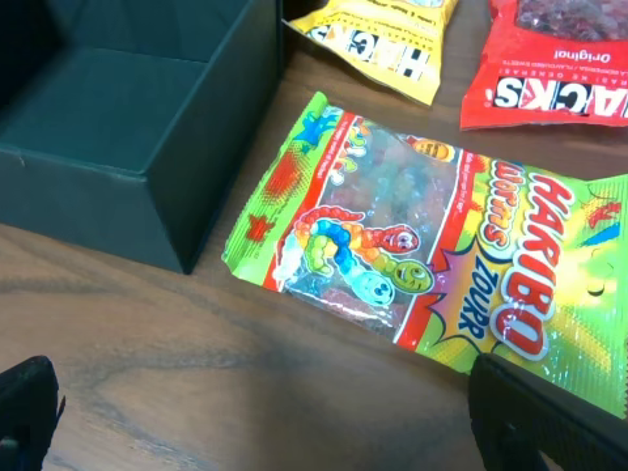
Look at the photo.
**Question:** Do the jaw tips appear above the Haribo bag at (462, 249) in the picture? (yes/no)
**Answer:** No.

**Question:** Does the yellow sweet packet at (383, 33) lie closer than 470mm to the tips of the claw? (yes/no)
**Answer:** Yes.

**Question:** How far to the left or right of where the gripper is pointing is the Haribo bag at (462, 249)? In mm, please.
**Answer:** 98mm right.

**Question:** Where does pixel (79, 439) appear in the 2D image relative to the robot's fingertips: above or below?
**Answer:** Below.

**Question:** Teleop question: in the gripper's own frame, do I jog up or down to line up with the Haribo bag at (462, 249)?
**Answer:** Down.

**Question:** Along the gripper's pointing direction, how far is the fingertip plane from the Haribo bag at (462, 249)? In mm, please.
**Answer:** Roughly 111mm.

